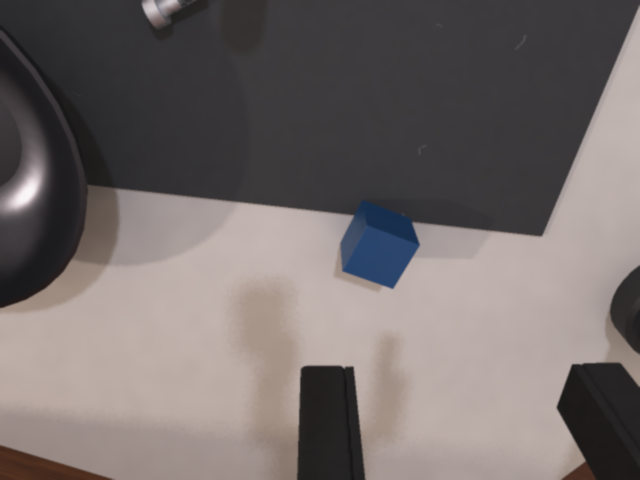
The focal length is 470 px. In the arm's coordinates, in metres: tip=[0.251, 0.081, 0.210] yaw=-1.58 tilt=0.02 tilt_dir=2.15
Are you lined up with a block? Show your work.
Block: pixel (378, 245)
Where the gripper would land: (378, 142)
Offset right in the image ≈ -0.001 m
Offset up in the image ≈ -0.052 m
Image right, in the arm's axes = (cos(yaw), sin(yaw)) = (cos(-1.58), sin(-1.58)) = (-0.009, -1.000)
Image up, in the arm's axes = (-sin(yaw), cos(yaw)) = (1.000, -0.009)
Move = offset right × image right + offset up × image up = -0.001 × (-0.009, -1.000) + (-0.052) × (1.000, -0.009) = (-0.052, 0.001) m
Goal = tip + move = (0.251, 0.081) + (-0.052, 0.001) = (0.199, 0.082) m
Distance to move = √((-0.052)² + 0.001²) = 0.052 m
Lined up (within 0.02 m)? 0.052 ≥ 0.02, so no
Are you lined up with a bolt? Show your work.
Bolt: pixel (162, 10)
Where the gripper would land: (378, 142)
Offset right in the image ≈ -0.115 m
Offset up in the image ≈ 0.073 m
Image right, in the arm's axes = (cos(yaw), sin(yaw)) = (cos(-1.58), sin(-1.58)) = (-0.009, -1.000)
Image up, in the arm's axes = (-sin(yaw), cos(yaw)) = (1.000, -0.009)
Move = offset right × image right + offset up × image up = -0.115 × (-0.009, -1.000) + 0.073 × (1.000, -0.009) = (0.074, 0.114) m
Goal = tip + move = (0.251, 0.081) + (0.074, 0.114) = (0.325, 0.195) m
Distance to move = √(0.074² + 0.114²) = 0.136 m
Lined up (within 0.02 m)? 0.136 ≥ 0.02, so no
